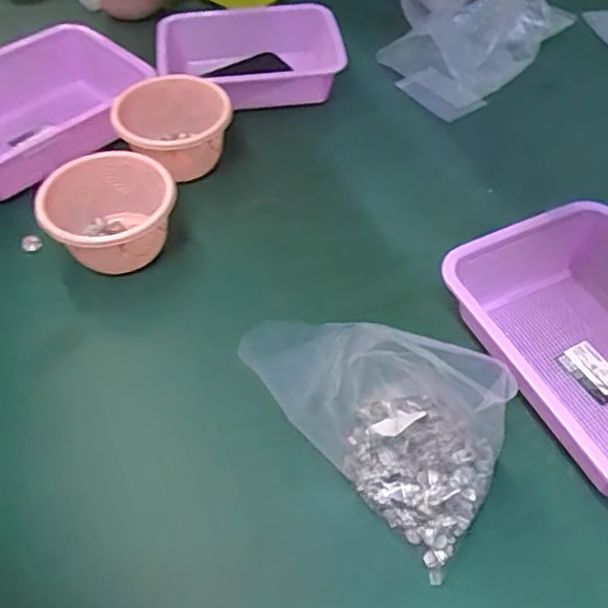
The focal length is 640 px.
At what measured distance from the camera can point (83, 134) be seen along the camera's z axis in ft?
2.58

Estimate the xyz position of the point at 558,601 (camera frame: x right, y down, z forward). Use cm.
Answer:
(21.1, 24.8, 53.3)

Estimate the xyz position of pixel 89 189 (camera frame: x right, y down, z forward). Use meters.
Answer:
(-0.249, -0.133, 0.745)

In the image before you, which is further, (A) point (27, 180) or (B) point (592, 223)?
(A) point (27, 180)

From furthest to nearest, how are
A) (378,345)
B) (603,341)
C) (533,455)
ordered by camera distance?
(603,341), (533,455), (378,345)

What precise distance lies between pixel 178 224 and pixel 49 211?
0.14 m

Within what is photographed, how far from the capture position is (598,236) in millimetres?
713

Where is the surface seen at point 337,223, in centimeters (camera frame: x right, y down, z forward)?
(4.1, -9.8, 78.0)

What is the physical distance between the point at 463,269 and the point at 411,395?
0.533 feet

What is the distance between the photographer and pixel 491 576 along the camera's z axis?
21.39 inches

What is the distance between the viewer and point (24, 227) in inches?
30.20

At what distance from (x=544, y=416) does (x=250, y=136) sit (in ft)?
1.64

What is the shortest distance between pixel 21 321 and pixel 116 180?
7.61 inches

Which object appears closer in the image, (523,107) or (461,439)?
(461,439)

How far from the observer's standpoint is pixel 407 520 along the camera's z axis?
1.831 feet

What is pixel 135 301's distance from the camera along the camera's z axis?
71.3 cm

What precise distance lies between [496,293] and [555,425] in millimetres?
171

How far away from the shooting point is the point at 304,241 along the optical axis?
2.489 ft

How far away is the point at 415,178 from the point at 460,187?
5.9 cm

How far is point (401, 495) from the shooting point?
55.8cm

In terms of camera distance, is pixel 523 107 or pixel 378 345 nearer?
pixel 378 345

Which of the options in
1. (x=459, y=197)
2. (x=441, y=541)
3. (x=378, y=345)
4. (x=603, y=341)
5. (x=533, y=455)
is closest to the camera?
(x=378, y=345)

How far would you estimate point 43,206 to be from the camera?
70.6 cm
